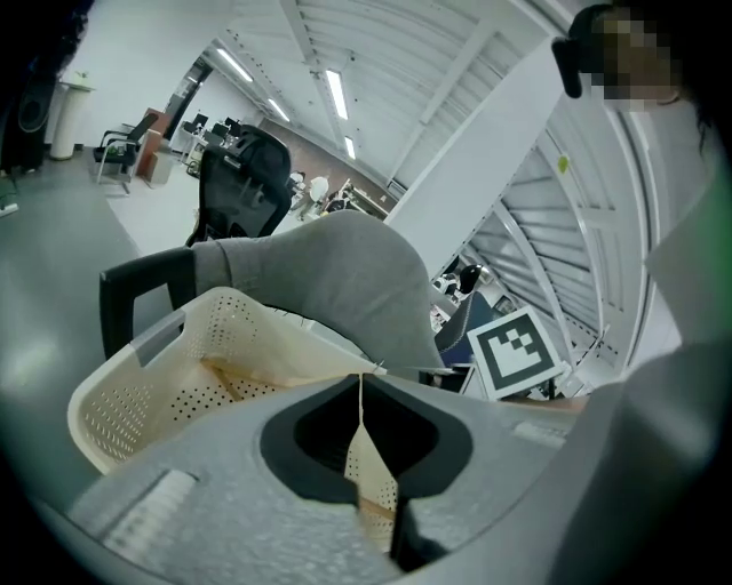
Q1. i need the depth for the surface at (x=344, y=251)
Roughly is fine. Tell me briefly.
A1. Approximately 36 centimetres.

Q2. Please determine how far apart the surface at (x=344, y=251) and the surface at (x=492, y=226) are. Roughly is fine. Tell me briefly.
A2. Roughly 75 centimetres.

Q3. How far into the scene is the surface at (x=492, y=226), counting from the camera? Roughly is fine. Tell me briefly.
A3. I'd estimate 68 centimetres.

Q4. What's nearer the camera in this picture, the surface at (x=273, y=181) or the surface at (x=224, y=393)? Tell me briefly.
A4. The surface at (x=224, y=393).

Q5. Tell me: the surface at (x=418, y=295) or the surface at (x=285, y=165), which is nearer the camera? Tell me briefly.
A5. The surface at (x=418, y=295), it seems.

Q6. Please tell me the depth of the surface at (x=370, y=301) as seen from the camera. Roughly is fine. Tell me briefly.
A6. That's 39 centimetres.

